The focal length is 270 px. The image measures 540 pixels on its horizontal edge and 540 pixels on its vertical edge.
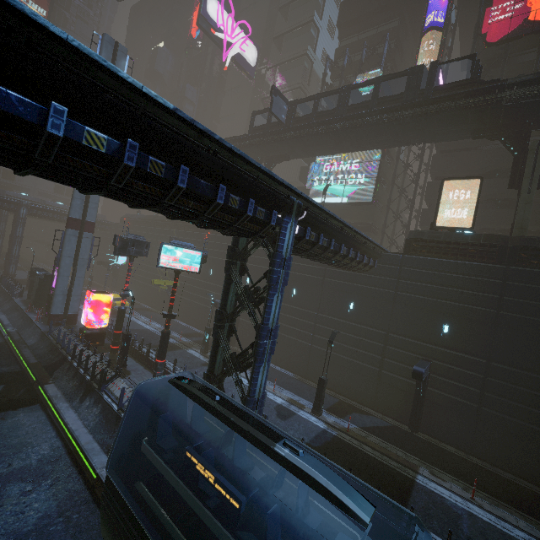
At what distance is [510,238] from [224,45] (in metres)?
54.3

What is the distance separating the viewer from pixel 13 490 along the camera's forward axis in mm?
10242

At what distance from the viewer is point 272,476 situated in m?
7.50

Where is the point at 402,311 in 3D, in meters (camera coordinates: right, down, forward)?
(9.81, 3.10, 20.06)

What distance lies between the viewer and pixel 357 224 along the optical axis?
35.1m

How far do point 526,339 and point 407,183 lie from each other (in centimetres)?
3212

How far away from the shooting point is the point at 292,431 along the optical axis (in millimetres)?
15641

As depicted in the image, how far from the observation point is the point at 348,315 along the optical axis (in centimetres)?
2242

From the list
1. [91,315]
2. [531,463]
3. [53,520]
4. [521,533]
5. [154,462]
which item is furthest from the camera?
[91,315]

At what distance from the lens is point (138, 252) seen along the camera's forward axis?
20969 mm

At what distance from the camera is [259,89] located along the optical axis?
5344 cm

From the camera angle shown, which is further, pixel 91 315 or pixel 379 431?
pixel 91 315

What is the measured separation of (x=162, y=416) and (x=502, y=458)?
19.9 m

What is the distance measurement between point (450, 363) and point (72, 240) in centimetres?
3219

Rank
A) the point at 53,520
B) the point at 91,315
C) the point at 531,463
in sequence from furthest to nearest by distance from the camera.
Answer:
the point at 91,315, the point at 531,463, the point at 53,520

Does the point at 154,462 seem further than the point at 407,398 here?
No

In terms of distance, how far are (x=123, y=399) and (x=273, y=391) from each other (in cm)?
1014

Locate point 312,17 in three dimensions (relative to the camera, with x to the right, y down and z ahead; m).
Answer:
(7.49, -44.40, 47.44)

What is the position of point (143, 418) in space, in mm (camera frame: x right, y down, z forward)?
(-4115, 4799, 8750)

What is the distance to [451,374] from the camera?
696 inches

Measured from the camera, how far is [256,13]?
2222 inches

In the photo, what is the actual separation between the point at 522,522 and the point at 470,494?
1898mm
